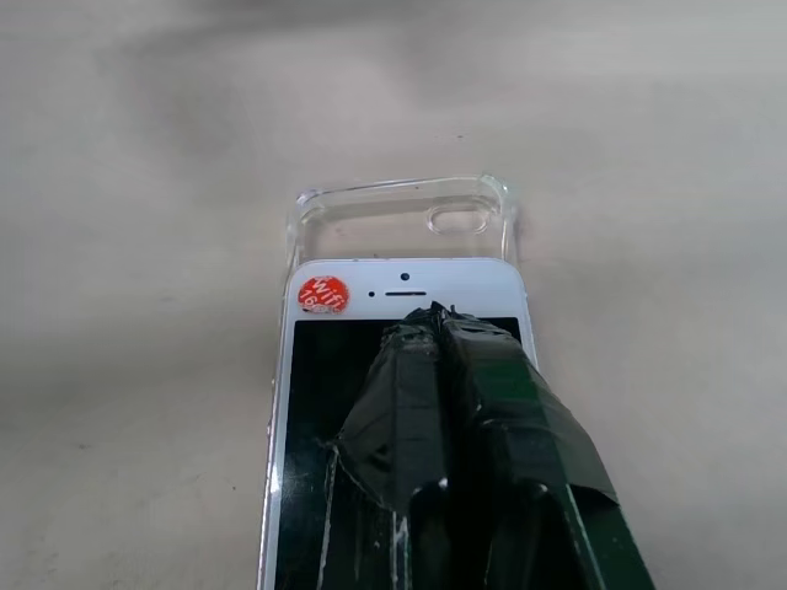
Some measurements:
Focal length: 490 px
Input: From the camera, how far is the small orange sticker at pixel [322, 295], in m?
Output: 0.110 metres.
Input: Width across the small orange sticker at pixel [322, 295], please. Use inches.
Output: 0.5 inches.
